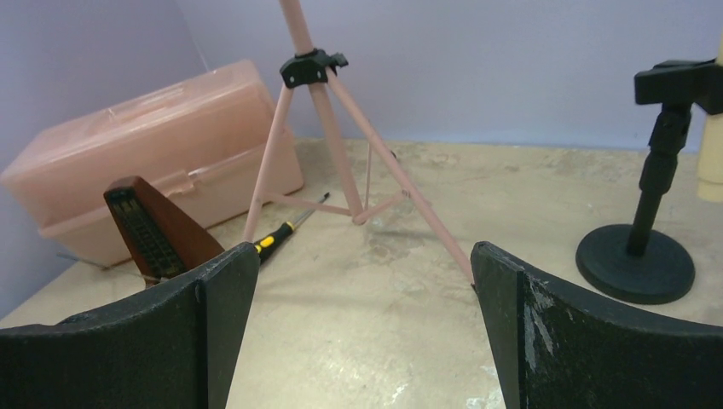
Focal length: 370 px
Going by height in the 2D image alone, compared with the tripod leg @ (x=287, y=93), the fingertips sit lower.
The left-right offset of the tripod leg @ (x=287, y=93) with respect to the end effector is 86 mm to the left.
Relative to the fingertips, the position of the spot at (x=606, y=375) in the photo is lower.
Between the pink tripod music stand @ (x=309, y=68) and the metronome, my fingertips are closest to the pink tripod music stand.
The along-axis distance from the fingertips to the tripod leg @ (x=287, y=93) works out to 270 mm.
